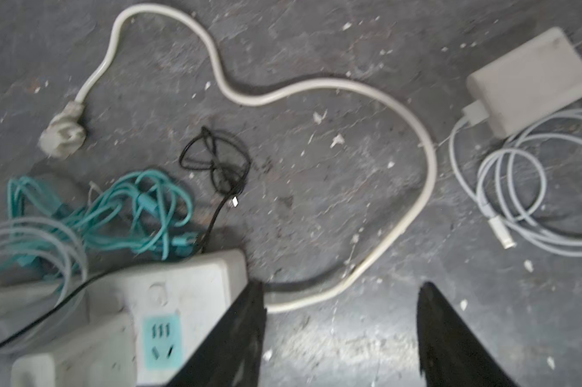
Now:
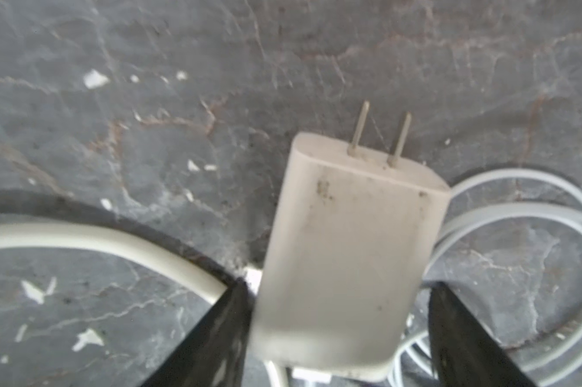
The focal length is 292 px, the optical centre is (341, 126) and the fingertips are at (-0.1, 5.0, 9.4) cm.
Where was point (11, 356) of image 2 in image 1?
[305, 151]
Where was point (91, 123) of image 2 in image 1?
[345, 42]
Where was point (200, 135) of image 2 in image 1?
[385, 39]
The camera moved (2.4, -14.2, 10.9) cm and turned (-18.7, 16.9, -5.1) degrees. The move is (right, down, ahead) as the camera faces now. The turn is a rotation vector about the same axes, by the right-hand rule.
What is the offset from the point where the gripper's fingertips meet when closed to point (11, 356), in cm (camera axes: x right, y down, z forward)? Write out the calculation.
Same point in image 1: (305, 151)
Lens distortion: small
Without the rotation = (305, 151) rotated by (18.7, -16.9, 5.1) degrees = (210, 44)
Parallax in y = 44 − 356 = -312 px
Pixels from centre = 44 − 126 = -82 px
Depth = (focal length × move down − pixels from centre × move ahead) ÷ parallax = (292 × (-14.2) − (-82) × 10.9) ÷ (-312) = (-4146.4 − (-893.8)) ÷ (-312) = -3252.6 ÷ (-312) = 10.4 cm
Right of the camera ≈ -11.8 cm
Down from the camera ≈ 7.7 cm
From the fingertips = (right, down, depth) − fingertips = (-11.8, 7.7, 10.4) − (-0.1, 5.0, 9.4) = (-11.7, 2.7, 1.0) cm
Between the fingers? no
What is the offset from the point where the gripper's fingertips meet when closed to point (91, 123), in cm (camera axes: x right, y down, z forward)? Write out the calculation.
Same point in image 1: (345, 42)
Lens distortion: small
Without the rotation = (345, 42) rotated by (18.7, -16.9, 5.1) degrees = (263, -87)
Parallax in y = -87 − 123 = -210 px
Pixels from centre = -87 − 126 = -213 px
Depth = (focal length × move down − pixels from centre × move ahead) ÷ parallax = (292 × (-14.2) − (-213) × 10.9) ÷ (-210) = (-4146.4 − (-2321.7)) ÷ (-210) = -1824.7 ÷ (-210) = 8.7 cm
Right of the camera = (x − centre x) × depth ÷ focal length = (91 − 341) × 8.7 ÷ 292 = -7.4 cm
Down from the camera = (y − centre y) × depth ÷ focal length = (123 − 126) × 8.7 ÷ 292 = -0.1 cm
From the fingertips = (right, down, depth) − fingertips = (-7.4, -0.1, 8.7) − (-0.1, 5.0, 9.4) = (-7.3, -5.1, -0.7) cm
Between the fingers? no
